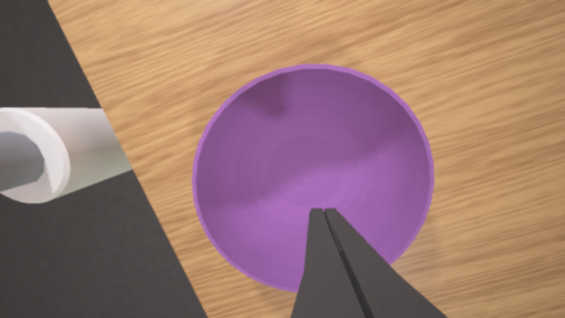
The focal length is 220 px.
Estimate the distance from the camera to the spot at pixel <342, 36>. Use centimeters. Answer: 18.7
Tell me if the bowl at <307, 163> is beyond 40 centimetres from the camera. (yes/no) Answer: no
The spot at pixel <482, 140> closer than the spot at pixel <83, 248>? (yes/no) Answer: yes
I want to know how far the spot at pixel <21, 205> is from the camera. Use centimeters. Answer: 110.1
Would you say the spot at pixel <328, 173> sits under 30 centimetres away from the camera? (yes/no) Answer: yes
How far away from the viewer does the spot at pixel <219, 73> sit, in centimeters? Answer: 19.6
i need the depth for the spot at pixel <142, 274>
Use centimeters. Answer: 117.2
